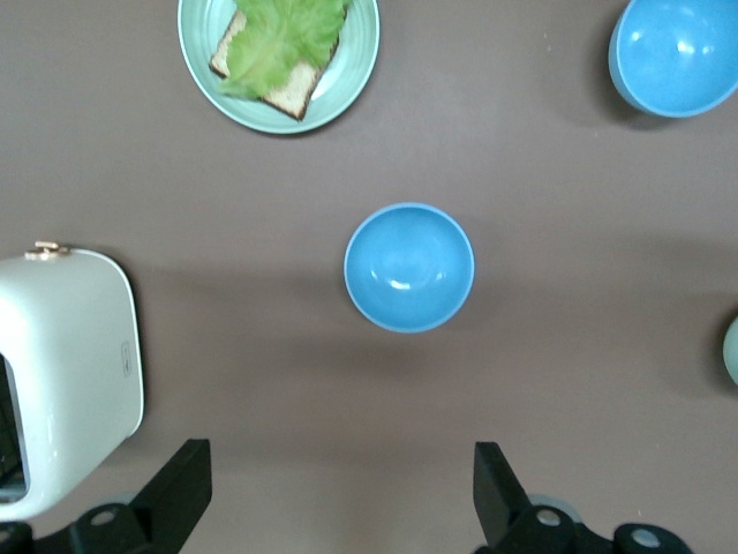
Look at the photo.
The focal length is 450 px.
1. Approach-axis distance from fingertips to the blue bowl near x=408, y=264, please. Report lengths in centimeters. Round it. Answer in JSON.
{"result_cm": 35}
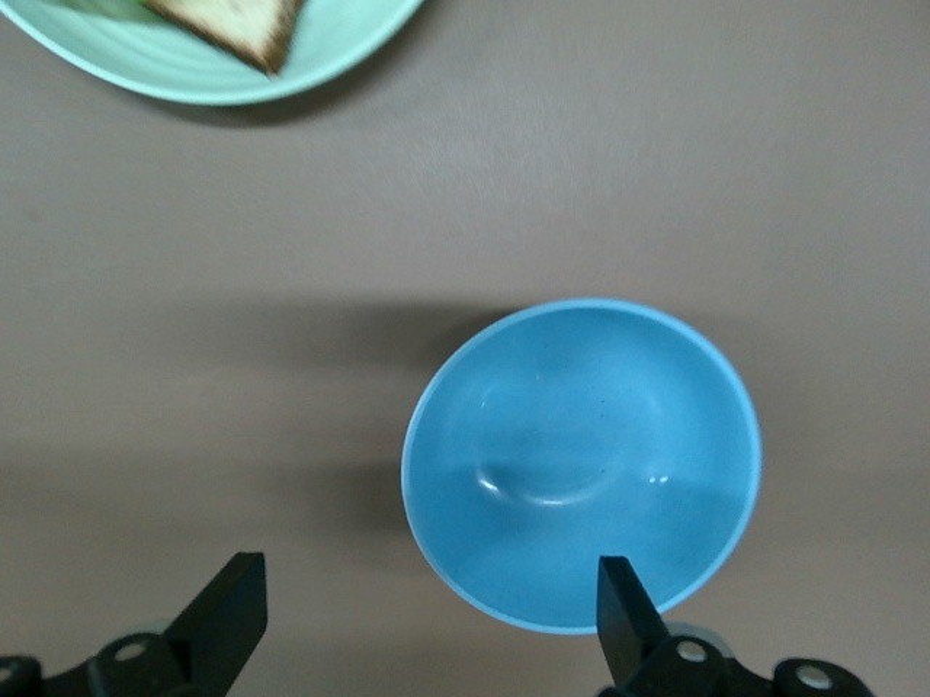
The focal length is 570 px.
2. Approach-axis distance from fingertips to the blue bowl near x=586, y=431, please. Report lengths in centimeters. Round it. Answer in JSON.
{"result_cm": 9}
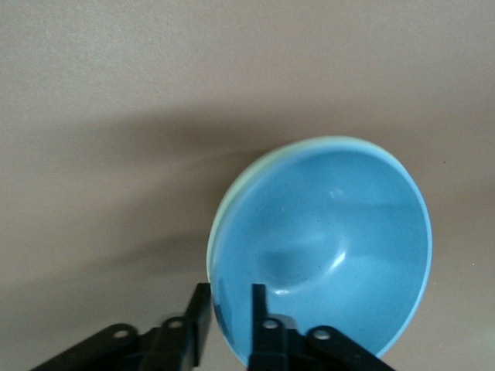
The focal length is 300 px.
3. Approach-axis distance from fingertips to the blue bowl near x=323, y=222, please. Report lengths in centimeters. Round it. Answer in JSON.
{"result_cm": 5}
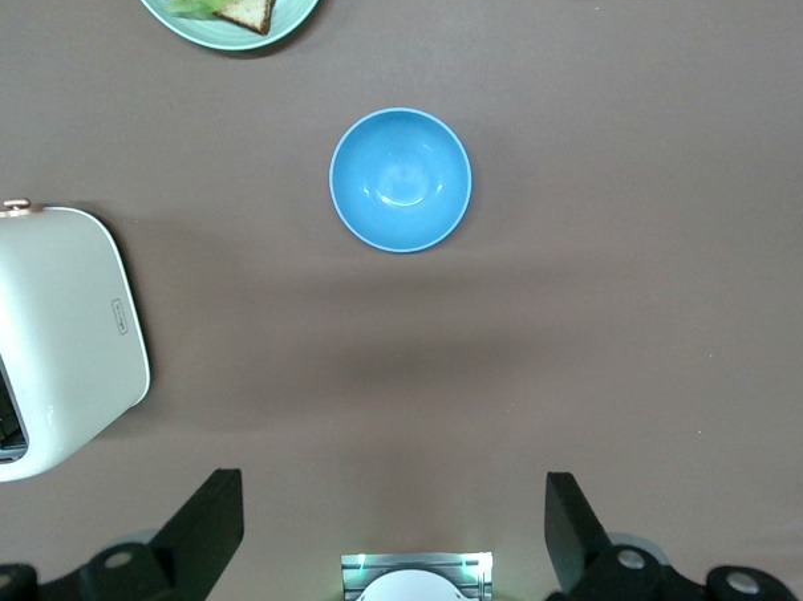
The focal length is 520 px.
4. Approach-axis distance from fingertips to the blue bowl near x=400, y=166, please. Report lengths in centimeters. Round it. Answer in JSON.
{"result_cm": 37}
